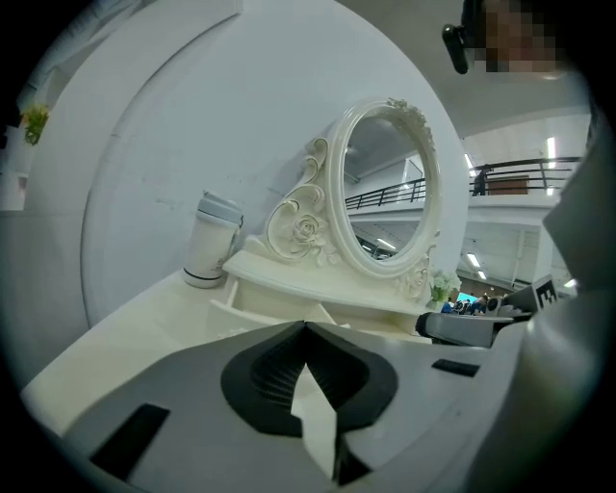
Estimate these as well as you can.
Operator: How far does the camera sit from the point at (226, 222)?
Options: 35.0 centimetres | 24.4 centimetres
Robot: 24.4 centimetres
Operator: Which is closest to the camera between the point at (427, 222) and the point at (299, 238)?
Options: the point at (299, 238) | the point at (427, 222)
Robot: the point at (299, 238)
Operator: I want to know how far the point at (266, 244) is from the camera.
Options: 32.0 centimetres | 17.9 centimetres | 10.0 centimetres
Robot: 32.0 centimetres
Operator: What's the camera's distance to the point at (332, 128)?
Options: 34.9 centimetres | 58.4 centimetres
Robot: 34.9 centimetres
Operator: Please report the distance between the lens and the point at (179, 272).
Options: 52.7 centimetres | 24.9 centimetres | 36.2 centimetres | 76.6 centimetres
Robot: 24.9 centimetres
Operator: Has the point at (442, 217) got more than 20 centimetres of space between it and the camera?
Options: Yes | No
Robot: Yes
